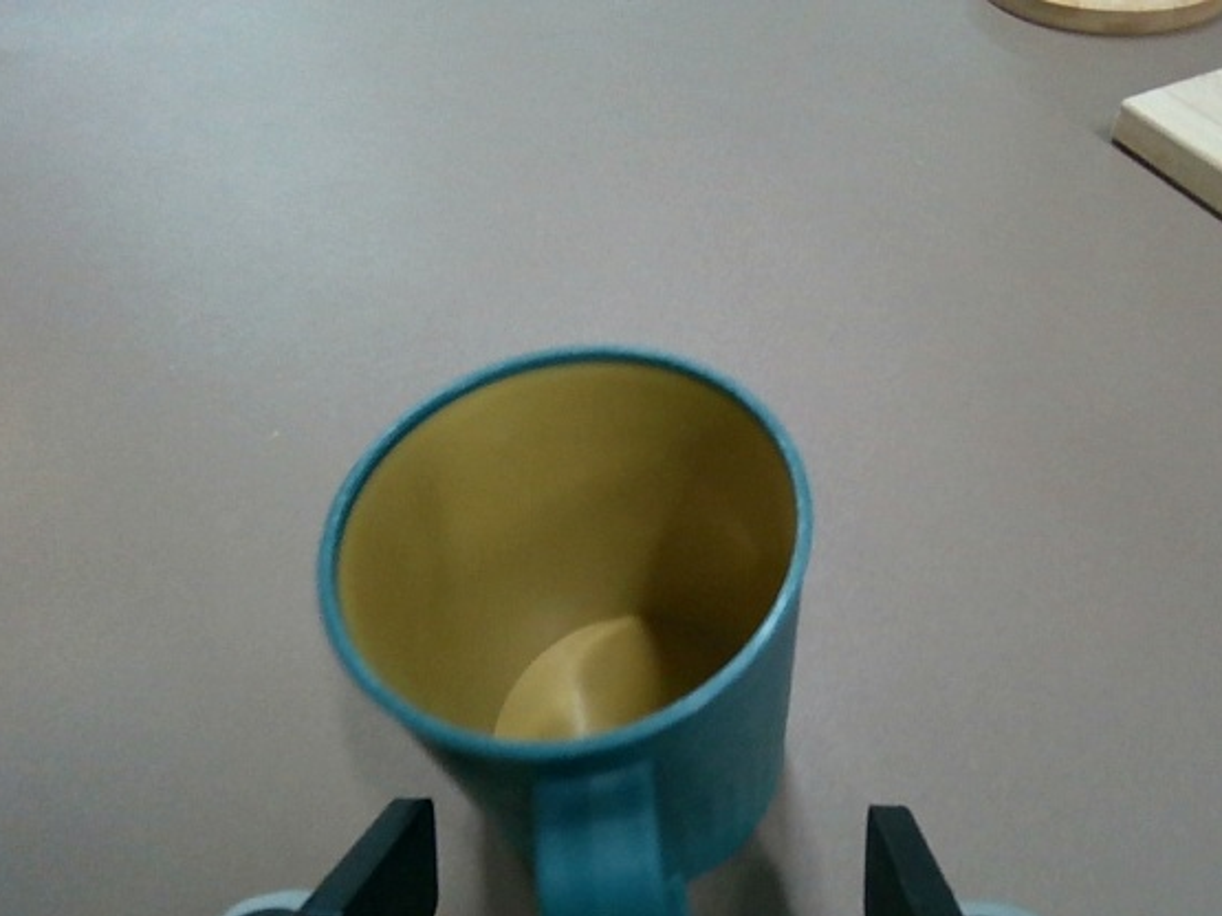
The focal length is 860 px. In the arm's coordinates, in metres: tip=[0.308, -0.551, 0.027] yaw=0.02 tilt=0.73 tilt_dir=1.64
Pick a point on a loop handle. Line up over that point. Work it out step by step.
Loop handle: pixel (613, 908)
Going straight down, the gripper lands at: (651, 860)
Error right in the image ~ 0.001 m
Error up in the image ~ -0.020 m
Image right, in the arm's axes = (cos(yaw), sin(yaw)) = (cos(0.02), sin(0.02)) = (1.000, 0.020)
Image up, in the arm's axes = (-sin(yaw), cos(yaw)) = (-0.020, 1.000)
Move = error right * image right + error up * image up = 0.001 * (1.000, 0.020) + (-0.020) * (-0.020, 1.000) = (0.001, -0.020) m
New position = tip + move = (0.308, -0.551) + (0.001, -0.020) = (0.309, -0.571) m
Distance to move = sqrt(0.001**2 + (-0.020)**2) = 0.02002 m
Lined up to begin with (within 0.02 m)? 0.02002 >= 0.02, so no
